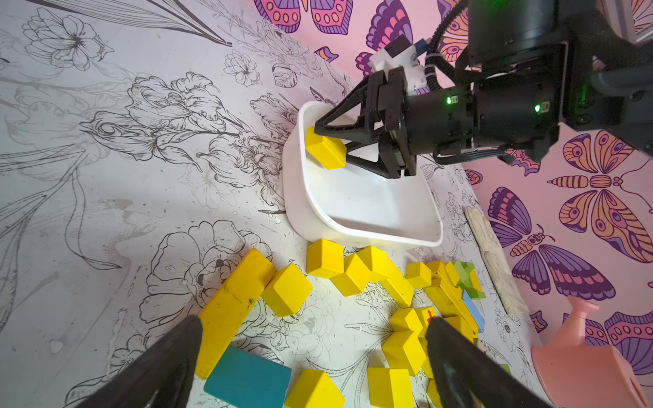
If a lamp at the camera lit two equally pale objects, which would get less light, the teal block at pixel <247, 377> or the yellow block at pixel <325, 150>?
the yellow block
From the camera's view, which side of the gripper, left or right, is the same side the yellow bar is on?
left
